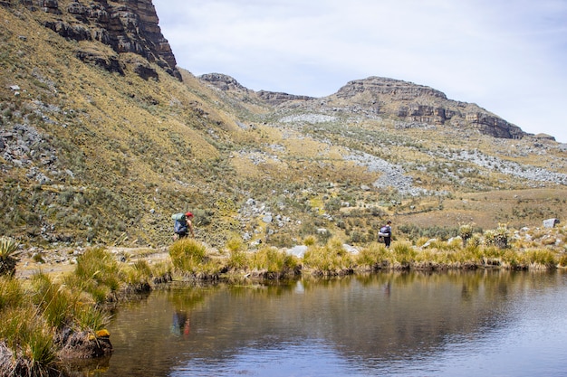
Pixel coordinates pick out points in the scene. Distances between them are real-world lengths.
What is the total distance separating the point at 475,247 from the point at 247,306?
15.2m

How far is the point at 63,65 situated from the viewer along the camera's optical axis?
5547cm

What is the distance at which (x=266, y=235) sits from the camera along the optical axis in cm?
3731

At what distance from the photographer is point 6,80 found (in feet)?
136

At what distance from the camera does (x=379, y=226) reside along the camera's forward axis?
43.8 meters

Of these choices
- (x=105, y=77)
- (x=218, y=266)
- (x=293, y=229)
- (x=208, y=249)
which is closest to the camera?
(x=218, y=266)

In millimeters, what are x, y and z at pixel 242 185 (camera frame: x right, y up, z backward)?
(-4408, 291, -53688)

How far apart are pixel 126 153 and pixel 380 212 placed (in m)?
24.4

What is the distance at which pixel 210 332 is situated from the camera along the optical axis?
11.3 metres

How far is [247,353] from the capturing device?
9.74 m

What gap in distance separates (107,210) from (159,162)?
56.2 ft

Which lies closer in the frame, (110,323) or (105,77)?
(110,323)

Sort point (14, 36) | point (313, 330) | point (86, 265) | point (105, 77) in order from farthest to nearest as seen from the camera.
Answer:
point (105, 77) > point (14, 36) > point (86, 265) > point (313, 330)

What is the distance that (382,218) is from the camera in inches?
1842

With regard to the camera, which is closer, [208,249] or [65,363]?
[65,363]

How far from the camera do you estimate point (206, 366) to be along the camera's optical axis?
8930 millimetres

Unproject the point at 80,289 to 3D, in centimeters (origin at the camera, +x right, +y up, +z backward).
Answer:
(-452, -225, -1115)

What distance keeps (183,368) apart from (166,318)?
387 cm

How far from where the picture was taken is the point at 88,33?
68.6 metres

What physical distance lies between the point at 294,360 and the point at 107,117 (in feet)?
154

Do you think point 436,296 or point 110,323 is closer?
point 110,323

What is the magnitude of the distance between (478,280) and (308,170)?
4640 centimetres

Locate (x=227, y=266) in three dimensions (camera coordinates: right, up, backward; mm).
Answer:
(-2206, -3084, -19875)
